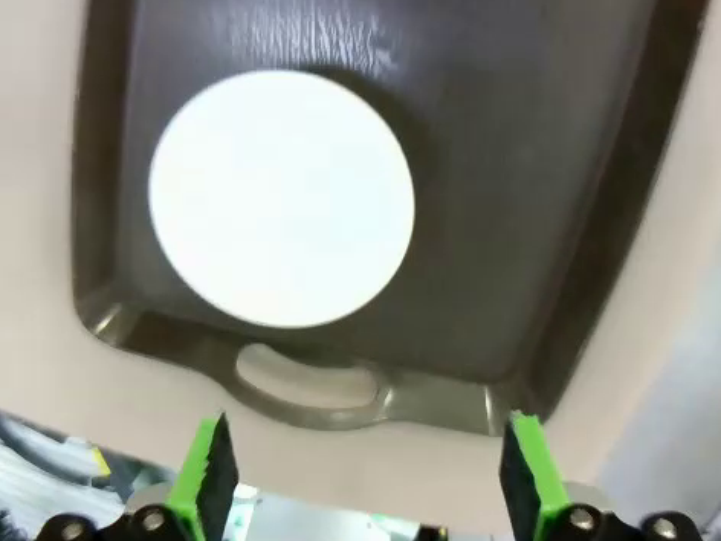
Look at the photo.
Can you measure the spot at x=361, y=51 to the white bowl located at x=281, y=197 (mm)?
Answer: Roughly 84 mm in a straight line.
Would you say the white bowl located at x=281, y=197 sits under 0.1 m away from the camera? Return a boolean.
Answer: False
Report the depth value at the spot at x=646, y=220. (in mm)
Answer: Its depth is about 274 mm.
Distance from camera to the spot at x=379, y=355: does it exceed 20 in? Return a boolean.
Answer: False
